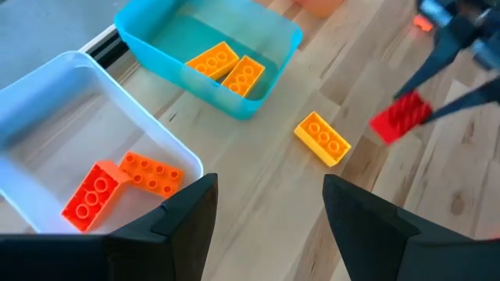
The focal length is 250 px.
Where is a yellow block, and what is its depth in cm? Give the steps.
Position in the image: (216, 62)
Endpoints: (206, 50), (221, 76)
Apparent size = sqrt((221 - 206)**2 + (76 - 50)**2) = 30 px
Real size ~ 3.8 cm
Depth = focal length * real size / apparent size = 250 * 3.8 / 30 = 31.7 cm
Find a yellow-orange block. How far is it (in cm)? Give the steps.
Position in the image: (315, 132)
Endpoints: (303, 120), (341, 158)
Apparent size = sqrt((341 - 303)**2 + (158 - 120)**2) = 54 px
Real size ~ 6.5 cm
Depth = focal length * real size / apparent size = 250 * 6.5 / 54 = 30.1 cm
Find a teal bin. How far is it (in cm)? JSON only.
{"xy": [170, 30], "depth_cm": 35.1}
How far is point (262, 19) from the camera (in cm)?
32.1
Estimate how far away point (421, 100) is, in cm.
26.3
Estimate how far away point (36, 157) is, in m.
0.269
